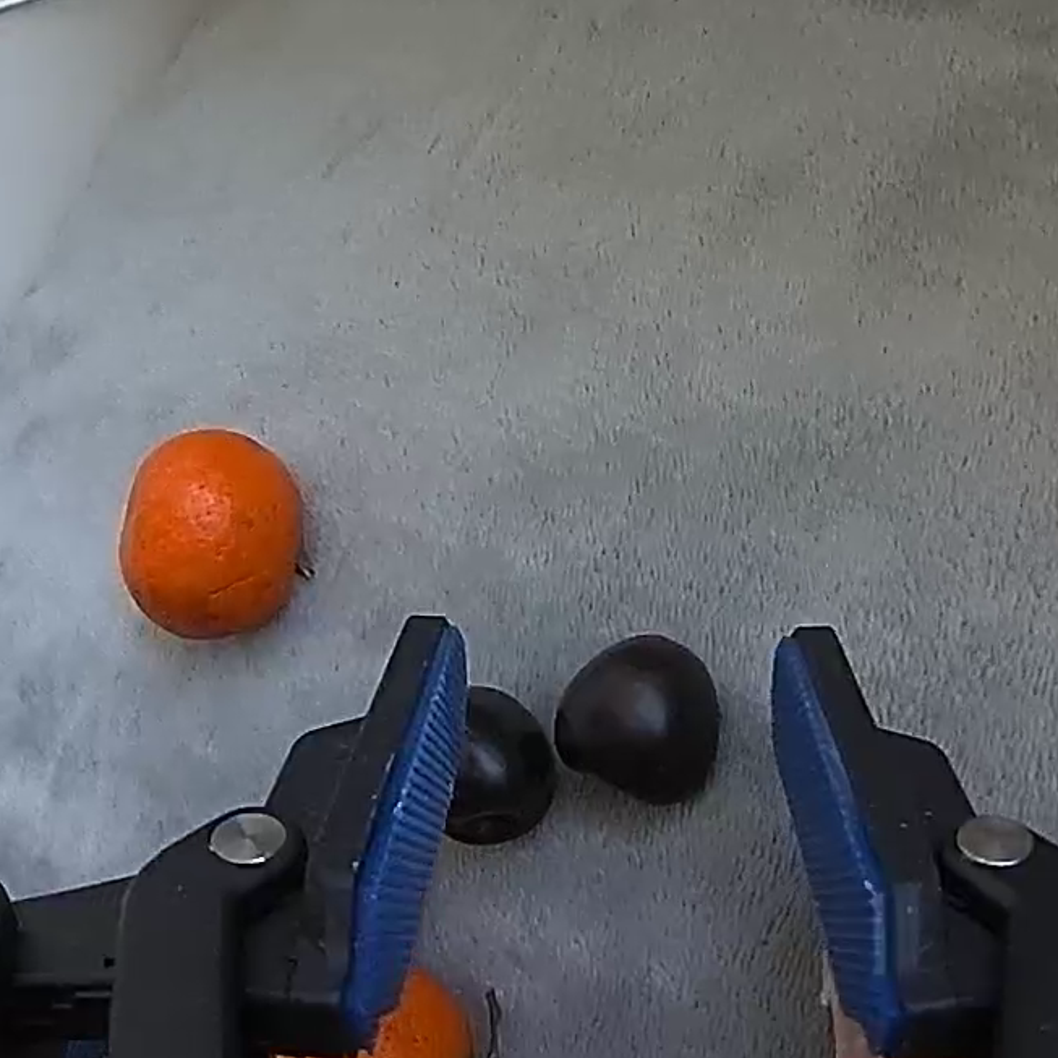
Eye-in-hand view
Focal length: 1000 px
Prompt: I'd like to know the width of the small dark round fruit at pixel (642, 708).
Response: 2.2 cm

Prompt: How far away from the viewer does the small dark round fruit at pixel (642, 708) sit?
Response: 13.1 cm

